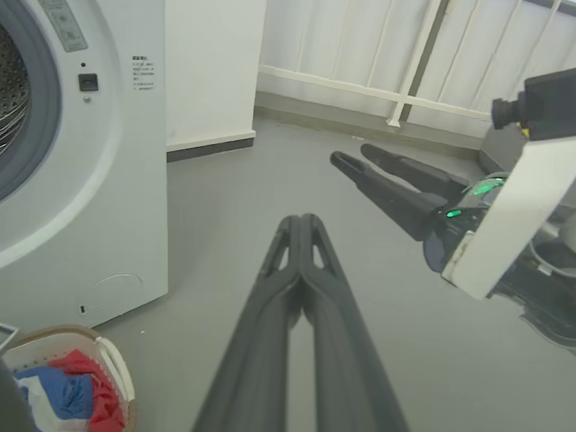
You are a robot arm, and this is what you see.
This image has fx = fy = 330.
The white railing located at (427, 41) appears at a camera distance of 168 cm.
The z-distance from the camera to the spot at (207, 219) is 104 cm.
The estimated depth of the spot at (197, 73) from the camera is 115 cm.
